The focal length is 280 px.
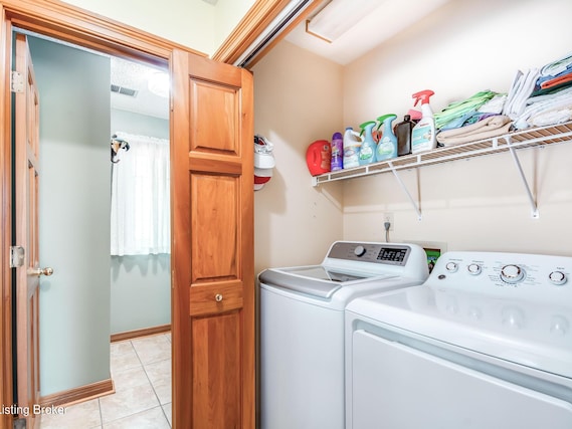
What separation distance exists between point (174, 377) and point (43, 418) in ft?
4.64

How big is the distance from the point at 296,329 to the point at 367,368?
41cm

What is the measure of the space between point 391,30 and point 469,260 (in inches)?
60.0

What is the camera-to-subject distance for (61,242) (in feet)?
6.59

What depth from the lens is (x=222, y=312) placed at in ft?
4.65

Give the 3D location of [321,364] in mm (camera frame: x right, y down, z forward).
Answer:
(149, 643, 1212)

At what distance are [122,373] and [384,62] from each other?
3.33 m

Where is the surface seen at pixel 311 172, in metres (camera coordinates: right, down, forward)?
(0.18, -0.31, 2.05)

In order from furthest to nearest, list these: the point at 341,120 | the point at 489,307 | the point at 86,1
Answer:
1. the point at 341,120
2. the point at 86,1
3. the point at 489,307

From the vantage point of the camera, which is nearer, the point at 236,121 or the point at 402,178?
the point at 236,121

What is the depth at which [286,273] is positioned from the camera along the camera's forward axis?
1.57 m

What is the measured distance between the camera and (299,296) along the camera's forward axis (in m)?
1.34

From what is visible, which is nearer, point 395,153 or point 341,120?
point 395,153

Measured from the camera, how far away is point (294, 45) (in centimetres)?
201

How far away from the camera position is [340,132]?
7.45ft

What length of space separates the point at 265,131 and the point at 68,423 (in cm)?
236

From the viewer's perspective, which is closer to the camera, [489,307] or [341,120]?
[489,307]

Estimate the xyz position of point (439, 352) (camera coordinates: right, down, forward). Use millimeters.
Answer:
(466, 419, 872)

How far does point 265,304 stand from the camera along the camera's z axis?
1.61 meters

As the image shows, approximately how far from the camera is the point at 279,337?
4.86 feet

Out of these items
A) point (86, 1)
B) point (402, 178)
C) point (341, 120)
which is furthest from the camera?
point (341, 120)

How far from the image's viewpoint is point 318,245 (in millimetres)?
2092

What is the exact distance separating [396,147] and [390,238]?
2.03 feet
